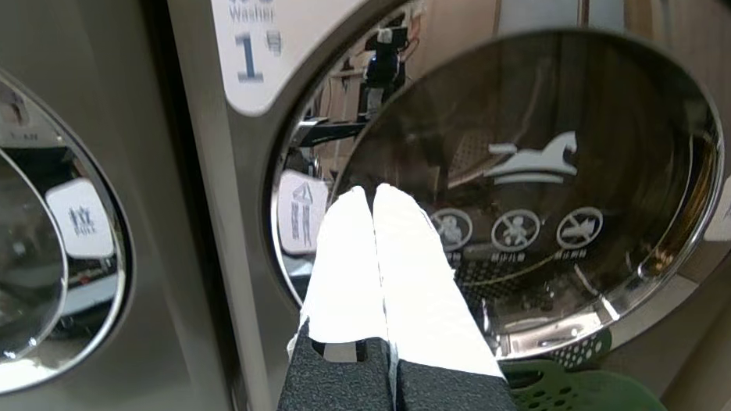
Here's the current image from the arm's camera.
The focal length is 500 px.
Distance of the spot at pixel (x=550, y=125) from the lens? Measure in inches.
19.8 in.
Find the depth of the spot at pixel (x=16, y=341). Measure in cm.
59.4 cm.
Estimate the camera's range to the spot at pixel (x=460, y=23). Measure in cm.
42.7 cm.
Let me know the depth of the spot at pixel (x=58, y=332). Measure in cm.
59.6 cm.
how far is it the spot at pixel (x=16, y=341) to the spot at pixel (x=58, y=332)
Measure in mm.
56 mm.
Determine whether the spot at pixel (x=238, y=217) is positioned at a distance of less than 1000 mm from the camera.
Yep.
